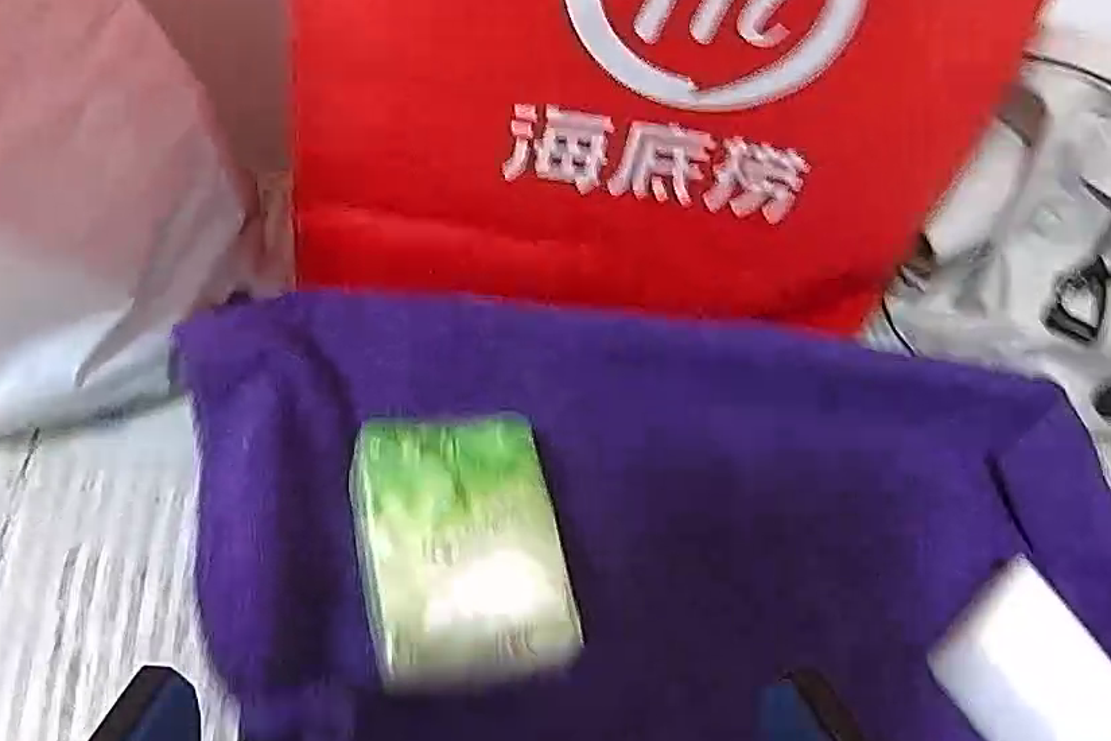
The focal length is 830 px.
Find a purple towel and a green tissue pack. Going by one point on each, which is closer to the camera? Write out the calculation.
Purple towel: at (766, 497), depth ≈ 28.4 cm
Green tissue pack: at (453, 509), depth ≈ 23.4 cm
Depths: 23.4 < 28.4
Answer: green tissue pack
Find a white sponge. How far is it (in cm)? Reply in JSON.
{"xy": [1021, 667], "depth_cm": 22.9}
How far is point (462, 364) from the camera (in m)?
0.27
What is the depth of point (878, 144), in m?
0.23
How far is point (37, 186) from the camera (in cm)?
17.3
